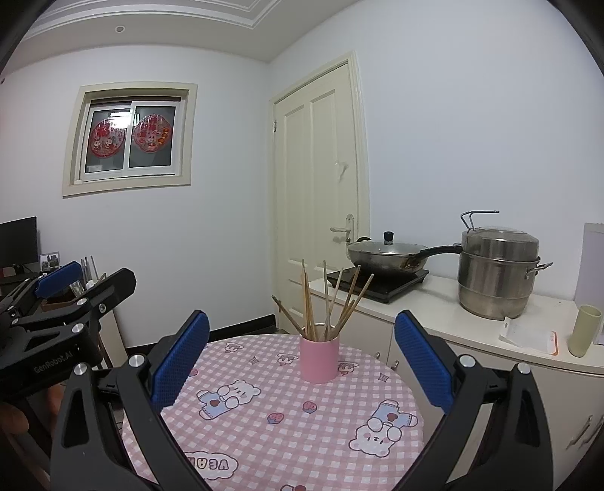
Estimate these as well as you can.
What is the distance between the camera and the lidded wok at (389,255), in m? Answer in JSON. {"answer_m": 0.710}
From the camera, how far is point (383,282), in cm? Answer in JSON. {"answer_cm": 74.5}
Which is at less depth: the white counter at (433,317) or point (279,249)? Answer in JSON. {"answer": "white counter at (433,317)"}
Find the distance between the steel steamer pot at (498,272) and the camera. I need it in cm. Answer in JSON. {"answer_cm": 44.2}
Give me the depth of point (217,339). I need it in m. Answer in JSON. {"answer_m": 1.767}
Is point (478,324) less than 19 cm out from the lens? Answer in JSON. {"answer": false}
